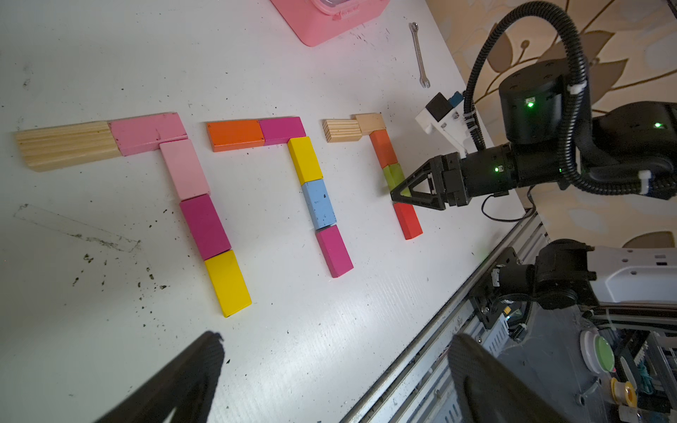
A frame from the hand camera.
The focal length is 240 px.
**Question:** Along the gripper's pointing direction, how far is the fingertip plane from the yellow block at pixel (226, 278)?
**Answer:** The approach-axis offset between the TCP and the yellow block at pixel (226, 278) is 12.4cm.

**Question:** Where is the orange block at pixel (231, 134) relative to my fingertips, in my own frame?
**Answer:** To bring the fingertips to the orange block at pixel (231, 134), the gripper must move 12.6cm to the left, 3.7cm up and 22.7cm forward.

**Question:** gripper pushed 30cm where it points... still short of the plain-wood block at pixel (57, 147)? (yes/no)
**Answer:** no

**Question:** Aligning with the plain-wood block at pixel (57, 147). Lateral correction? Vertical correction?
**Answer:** Centering the claw on the plain-wood block at pixel (57, 147) means moving it 24.4cm to the left and 4.1cm up.

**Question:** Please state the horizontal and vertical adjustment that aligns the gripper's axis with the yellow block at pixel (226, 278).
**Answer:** The alignment correction needed for the yellow block at pixel (226, 278) in the gripper frame is 11.3cm to the left and 7.9cm down.

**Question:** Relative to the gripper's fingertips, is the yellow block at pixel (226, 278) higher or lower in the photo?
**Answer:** In the photo, the yellow block at pixel (226, 278) appears higher than the gripper's fingertips.

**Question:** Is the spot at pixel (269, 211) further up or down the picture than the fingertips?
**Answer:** The spot at pixel (269, 211) is further up in the picture.

